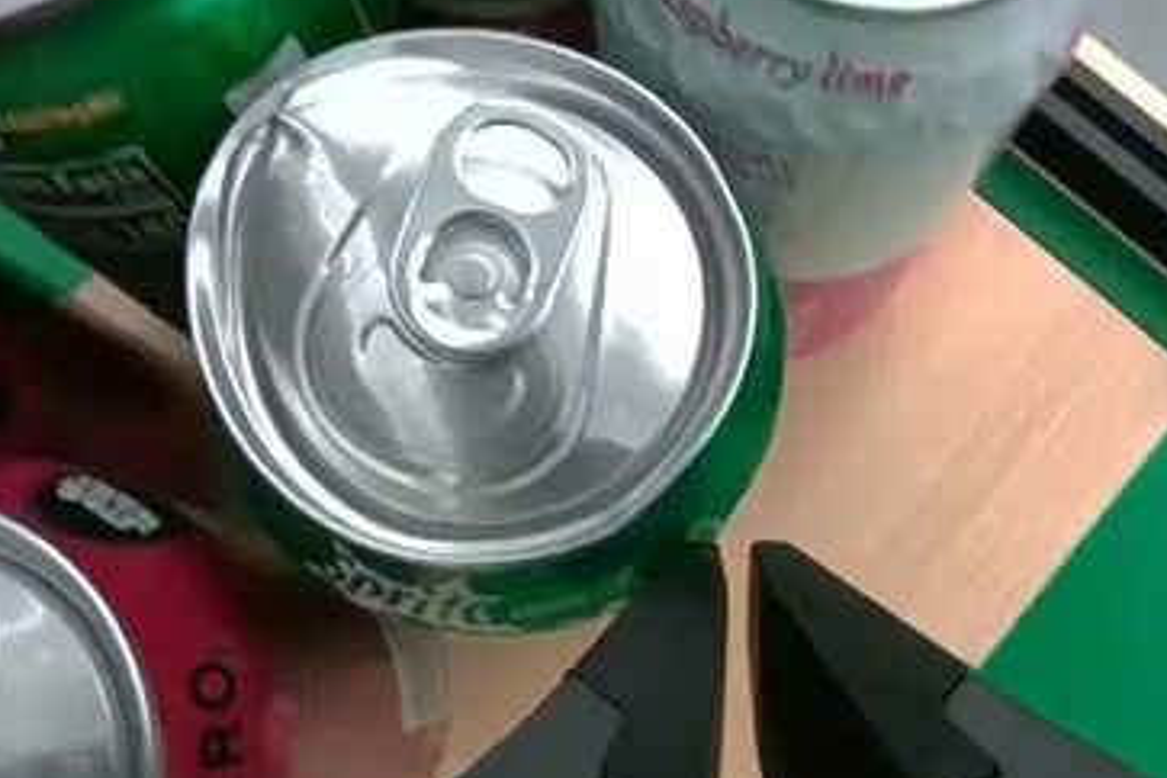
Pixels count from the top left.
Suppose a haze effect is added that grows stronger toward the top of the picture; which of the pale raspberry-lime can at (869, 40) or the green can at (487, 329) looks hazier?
the pale raspberry-lime can

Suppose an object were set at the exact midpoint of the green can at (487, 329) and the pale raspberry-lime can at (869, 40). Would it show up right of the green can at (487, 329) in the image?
yes

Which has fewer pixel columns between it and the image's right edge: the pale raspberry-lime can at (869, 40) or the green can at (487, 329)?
the pale raspberry-lime can

